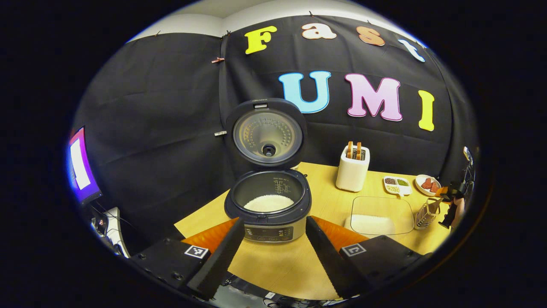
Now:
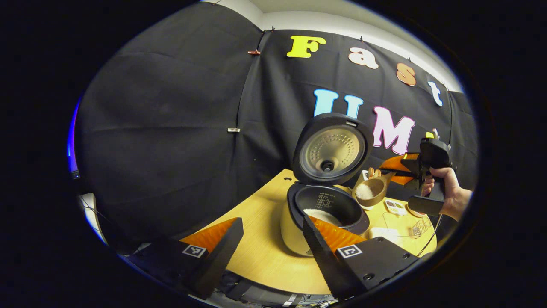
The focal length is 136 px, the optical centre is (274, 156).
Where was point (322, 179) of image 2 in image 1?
[271, 164]
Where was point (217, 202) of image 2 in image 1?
hidden
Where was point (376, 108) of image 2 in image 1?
[347, 76]
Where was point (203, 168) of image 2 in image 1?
[202, 171]
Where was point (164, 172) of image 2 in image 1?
[169, 180]
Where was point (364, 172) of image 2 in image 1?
[346, 147]
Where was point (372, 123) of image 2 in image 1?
[349, 93]
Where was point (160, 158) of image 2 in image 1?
[162, 170]
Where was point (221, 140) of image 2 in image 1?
[210, 145]
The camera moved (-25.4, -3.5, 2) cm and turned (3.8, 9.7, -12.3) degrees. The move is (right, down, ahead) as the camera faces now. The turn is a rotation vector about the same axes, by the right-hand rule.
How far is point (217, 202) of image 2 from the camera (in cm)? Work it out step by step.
In image 1: hidden, so can't triangulate
Depth by eye ≈ 94.2 cm
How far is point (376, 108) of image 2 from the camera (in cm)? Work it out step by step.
In image 1: (347, 76)
Lens distortion: too large to triangulate
Depth by eye ≈ 66.5 cm
